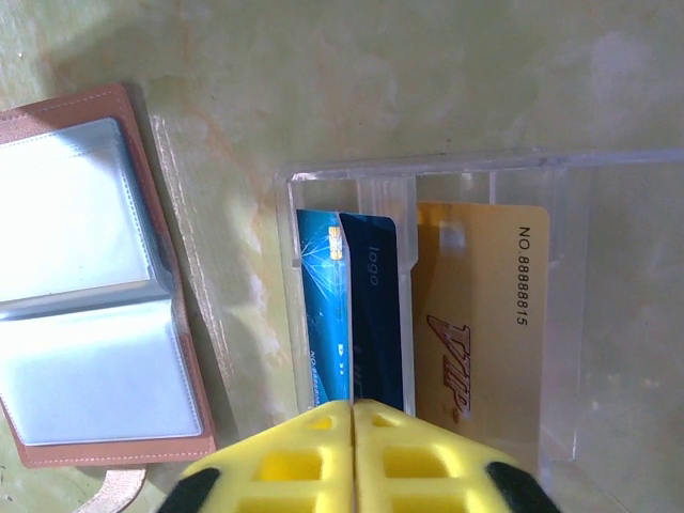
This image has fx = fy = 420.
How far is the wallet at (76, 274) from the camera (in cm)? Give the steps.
Actual size ≈ 15.9 cm
Edges: (39, 102), (118, 464)
Apparent size = √((118 - 39)² + (464 - 102)²) = 371 px
Depth = focal length × actual size / apparent size = 420 × 15.9 / 371 = 18.0 cm
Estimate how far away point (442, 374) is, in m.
0.127
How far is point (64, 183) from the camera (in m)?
0.160
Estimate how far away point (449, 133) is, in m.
0.146
